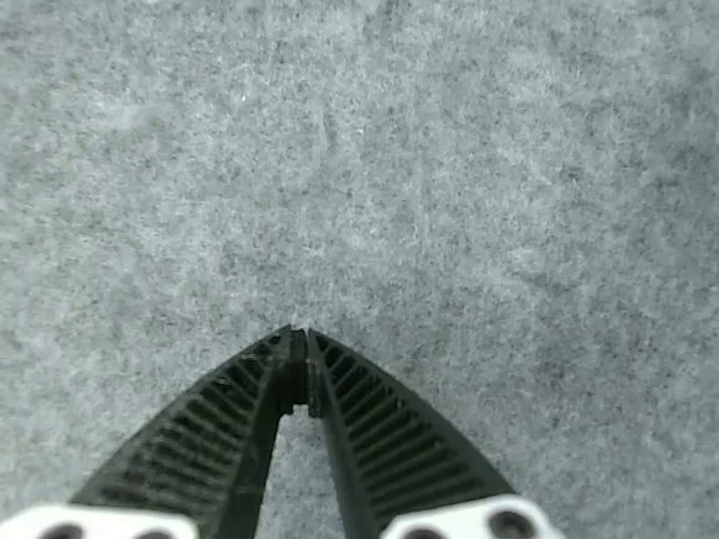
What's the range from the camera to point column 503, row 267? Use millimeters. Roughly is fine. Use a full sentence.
The camera depth at point column 503, row 267 is 143 millimeters.

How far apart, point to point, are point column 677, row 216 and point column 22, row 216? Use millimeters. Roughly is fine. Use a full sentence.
The Euclidean distance from point column 677, row 216 to point column 22, row 216 measures 165 millimeters.

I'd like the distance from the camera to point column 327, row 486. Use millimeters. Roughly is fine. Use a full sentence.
Relative to the camera, point column 327, row 486 sits at a depth of 136 millimeters.

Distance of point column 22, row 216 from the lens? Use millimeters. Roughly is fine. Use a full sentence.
Seen from the camera, point column 22, row 216 lies at a depth of 136 millimeters.

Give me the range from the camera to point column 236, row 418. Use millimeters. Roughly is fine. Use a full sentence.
The distance between the camera and point column 236, row 418 comes out to 101 millimeters.

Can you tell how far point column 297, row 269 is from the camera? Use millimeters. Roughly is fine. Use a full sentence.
The estimated depth of point column 297, row 269 from the camera is 140 millimeters.

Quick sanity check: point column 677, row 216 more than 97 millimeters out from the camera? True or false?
true

